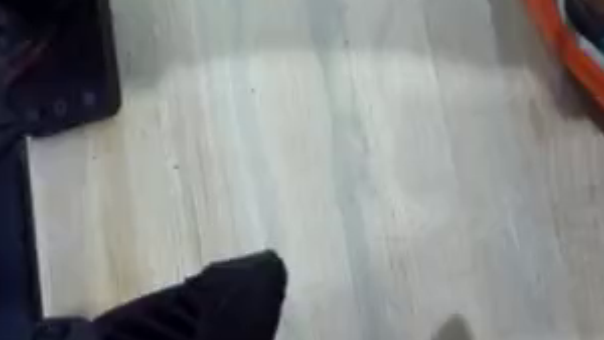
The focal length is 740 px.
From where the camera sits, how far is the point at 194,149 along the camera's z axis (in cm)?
45.8

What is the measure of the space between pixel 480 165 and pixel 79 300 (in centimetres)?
25.6

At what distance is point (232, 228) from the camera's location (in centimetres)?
43.8

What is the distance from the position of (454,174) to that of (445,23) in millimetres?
85

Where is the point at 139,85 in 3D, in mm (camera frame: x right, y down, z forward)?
(-96, -51, 483)

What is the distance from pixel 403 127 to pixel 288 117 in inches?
2.75

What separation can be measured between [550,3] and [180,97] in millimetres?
248

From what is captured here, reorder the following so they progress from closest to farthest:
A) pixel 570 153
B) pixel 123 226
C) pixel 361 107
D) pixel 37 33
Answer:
1. pixel 570 153
2. pixel 361 107
3. pixel 123 226
4. pixel 37 33

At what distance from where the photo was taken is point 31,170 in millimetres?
506

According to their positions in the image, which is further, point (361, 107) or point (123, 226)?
point (123, 226)

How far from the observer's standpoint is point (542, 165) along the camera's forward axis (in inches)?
14.50

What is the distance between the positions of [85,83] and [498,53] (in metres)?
0.252

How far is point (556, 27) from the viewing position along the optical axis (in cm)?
29.2

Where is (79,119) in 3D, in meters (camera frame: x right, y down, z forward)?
(-0.131, -0.029, 0.483)

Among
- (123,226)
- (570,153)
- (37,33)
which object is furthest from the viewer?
(37,33)

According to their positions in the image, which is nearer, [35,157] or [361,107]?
[361,107]

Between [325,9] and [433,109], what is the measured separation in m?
0.092

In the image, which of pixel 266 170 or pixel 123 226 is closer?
pixel 266 170

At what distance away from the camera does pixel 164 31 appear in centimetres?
48.3

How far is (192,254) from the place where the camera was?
44.6 centimetres

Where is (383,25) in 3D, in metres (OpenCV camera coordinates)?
(0.047, -0.082, 0.421)

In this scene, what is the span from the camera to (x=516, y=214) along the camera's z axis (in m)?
0.370

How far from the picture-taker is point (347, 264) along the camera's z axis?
40.5cm
